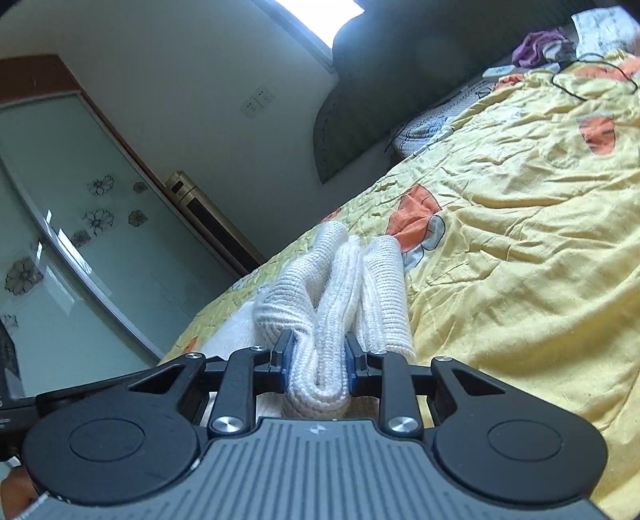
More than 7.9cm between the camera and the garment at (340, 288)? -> Yes.
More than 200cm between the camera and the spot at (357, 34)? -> No.
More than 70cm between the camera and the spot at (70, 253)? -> Yes.
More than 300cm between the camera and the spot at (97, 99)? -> No.
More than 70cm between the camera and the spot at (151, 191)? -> Yes.
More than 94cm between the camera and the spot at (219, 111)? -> Yes.
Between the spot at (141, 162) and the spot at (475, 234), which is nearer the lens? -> The spot at (475, 234).
